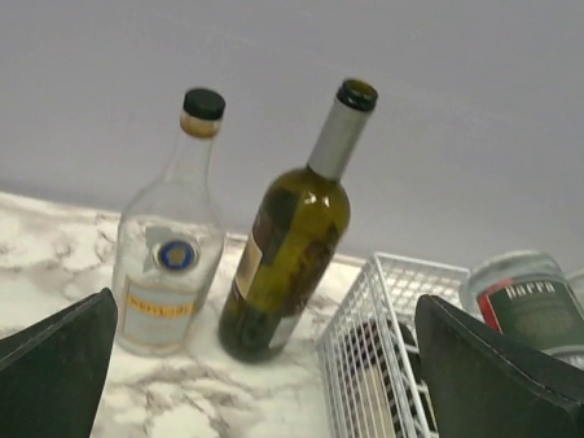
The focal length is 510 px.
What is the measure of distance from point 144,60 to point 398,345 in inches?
14.01

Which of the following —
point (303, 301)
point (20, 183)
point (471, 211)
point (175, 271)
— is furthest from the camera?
point (471, 211)

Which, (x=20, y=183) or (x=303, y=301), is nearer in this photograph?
(x=303, y=301)

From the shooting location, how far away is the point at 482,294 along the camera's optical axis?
440 millimetres

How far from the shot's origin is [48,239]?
53.9 cm

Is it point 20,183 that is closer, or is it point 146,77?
point 146,77

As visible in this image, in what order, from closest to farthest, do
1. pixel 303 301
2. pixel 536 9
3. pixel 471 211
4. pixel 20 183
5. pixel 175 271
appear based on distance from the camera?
pixel 175 271, pixel 303 301, pixel 536 9, pixel 20 183, pixel 471 211

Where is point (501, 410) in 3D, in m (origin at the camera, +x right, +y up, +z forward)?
(0.038, -0.034, 0.089)

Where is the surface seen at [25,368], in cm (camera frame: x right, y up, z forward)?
(-5.2, -2.9, 9.6)

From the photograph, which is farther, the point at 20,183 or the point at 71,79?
the point at 20,183

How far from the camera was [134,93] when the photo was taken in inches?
20.45

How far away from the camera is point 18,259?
19.97 inches

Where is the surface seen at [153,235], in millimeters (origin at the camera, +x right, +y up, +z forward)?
(-105, -12, 384)

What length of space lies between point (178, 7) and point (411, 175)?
0.32 metres

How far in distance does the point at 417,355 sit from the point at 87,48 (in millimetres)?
423

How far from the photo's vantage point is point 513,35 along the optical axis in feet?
1.67

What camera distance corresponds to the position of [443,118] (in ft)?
1.86

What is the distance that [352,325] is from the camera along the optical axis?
18.69 inches

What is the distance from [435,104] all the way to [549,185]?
8.09 inches

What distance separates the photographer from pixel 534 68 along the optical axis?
53.3 centimetres

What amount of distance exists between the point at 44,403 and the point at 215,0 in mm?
436

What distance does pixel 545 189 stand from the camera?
0.64 m

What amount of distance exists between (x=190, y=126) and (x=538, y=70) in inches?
15.22
